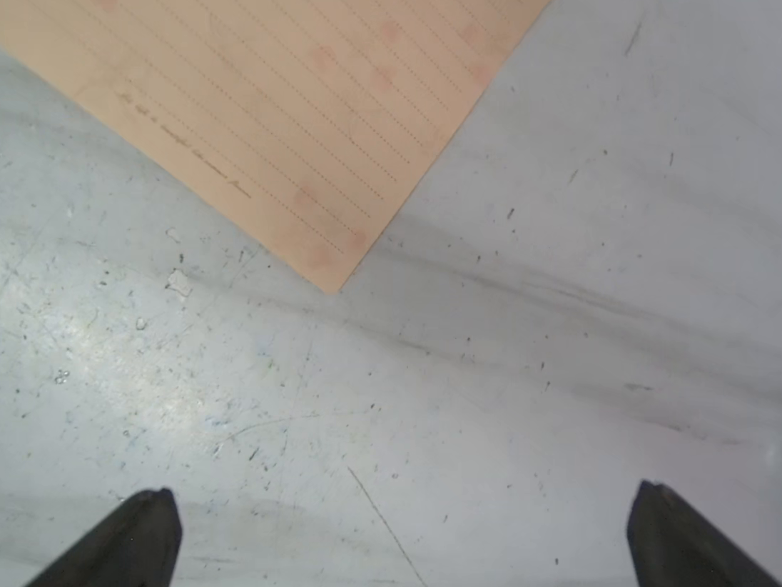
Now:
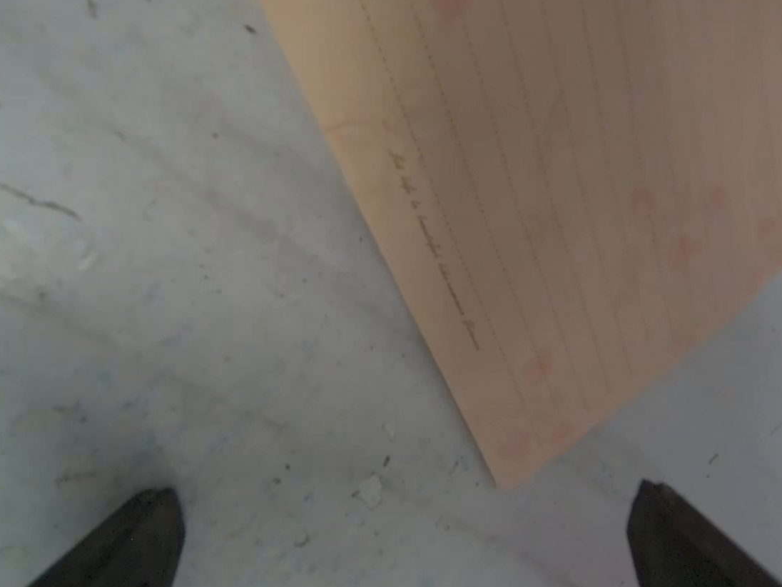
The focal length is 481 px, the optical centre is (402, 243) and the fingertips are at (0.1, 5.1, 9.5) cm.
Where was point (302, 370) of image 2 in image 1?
[87, 203]
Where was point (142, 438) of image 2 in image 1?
[0, 266]
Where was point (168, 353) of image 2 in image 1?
out of view
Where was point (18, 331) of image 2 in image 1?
out of view
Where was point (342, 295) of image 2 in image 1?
[93, 148]
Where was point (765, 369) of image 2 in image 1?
[537, 134]
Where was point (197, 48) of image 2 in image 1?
out of view
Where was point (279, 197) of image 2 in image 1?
[22, 95]
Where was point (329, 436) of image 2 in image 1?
[128, 246]
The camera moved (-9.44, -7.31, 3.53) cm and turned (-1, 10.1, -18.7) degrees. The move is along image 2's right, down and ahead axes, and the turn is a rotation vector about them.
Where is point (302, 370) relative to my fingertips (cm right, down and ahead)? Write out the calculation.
Match in image 1: (87, 203)
Lens distortion: small
Without the rotation = (87, 203) rotated by (1, -10.1, 18.7) degrees = (-14, 60)
Parallax in x = -14 - 302 = -316 px
Pixels from centre = -14 - 402 = -416 px
Depth = (focal length · move right - pixels from centre · move ahead) / parallax = (481 · (-9.44) - (-416) · 3.53) / (-316) = (-4540.64 - (-1468.48)) / (-316) = -3072.16 / (-316) = 9.7 cm
Right of the camera ≈ -2.0 cm
Down from the camera ≈ 2.4 cm
Offset = (right, down, depth) - fingertips = (-2.0, 2.4, 9.7) - (0.1, 5.1, 9.5) = (-2.1, -2.7, 0.2) cm
Between the fingers? no
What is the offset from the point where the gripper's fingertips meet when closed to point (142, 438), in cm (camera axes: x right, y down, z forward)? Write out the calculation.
Match in image 1: (0, 266)
Lens distortion: small
Without the rotation = (0, 266) rotated by (1, -10.1, 18.7) degrees = (-151, 91)
Parallax in y = 91 - 438 = -347 px
Pixels from centre = 91 - 243 = -152 px
Depth = (focal length · move down - pixels from centre · move ahead) / parallax = (481 · (-7.31) - (-152) · 3.53) / (-347) = (-3516.11 - (-536.56)) / (-347) = -2979.55 / (-347) = 8.6 cm
Right of the camera ≈ -4.6 cm
Down from the camera ≈ 3.3 cm
Offset = (right, down, depth) - fingertips = (-4.6, 3.3, 8.6) - (0.1, 5.1, 9.5) = (-4.7, -1.8, -0.9) cm
Between the fingers? no
